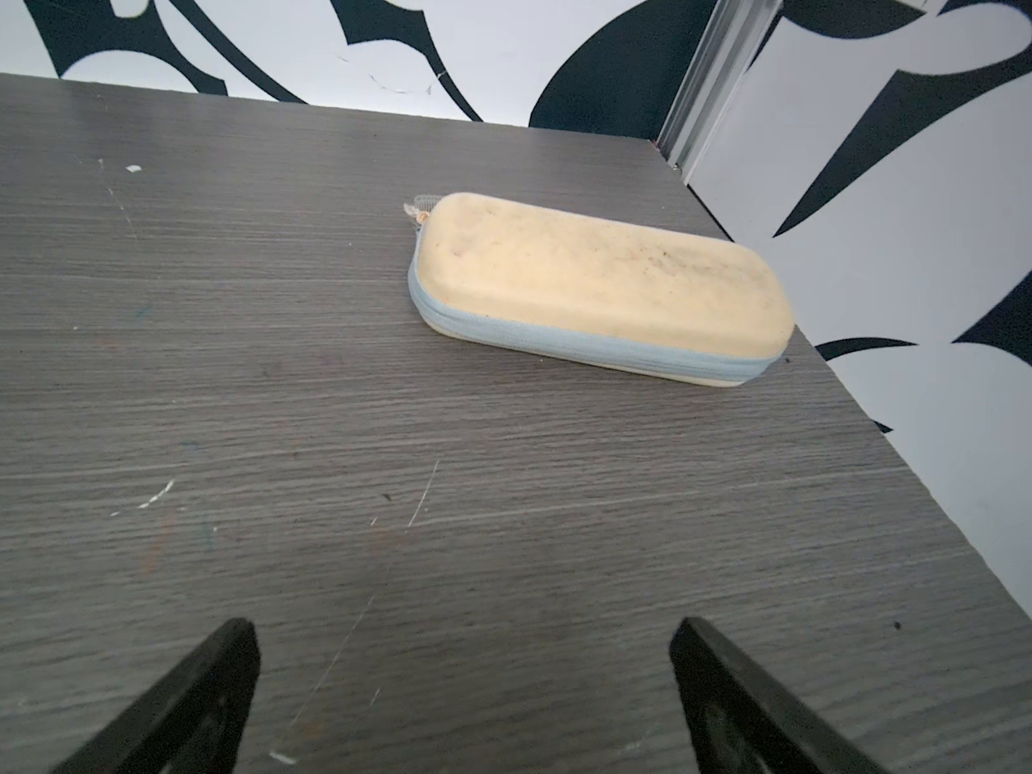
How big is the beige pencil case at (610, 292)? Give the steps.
Physical size: about 17.6 cm
Edges: (413, 256), (793, 327)
Size in the image = sqrt((793 - 413)^2 + (327 - 256)^2) = 387 px
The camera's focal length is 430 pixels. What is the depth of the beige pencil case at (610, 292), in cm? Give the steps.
Depth = focal length * physical size / size in the image = 430 * 17.6 / 387 = 19.6 cm
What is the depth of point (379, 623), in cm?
13.8
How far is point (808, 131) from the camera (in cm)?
33.0
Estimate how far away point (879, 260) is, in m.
0.285
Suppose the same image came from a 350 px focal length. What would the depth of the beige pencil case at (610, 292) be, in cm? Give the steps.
Depth = focal length * physical size / size in the image = 350 * 17.6 / 387 = 15.9 cm
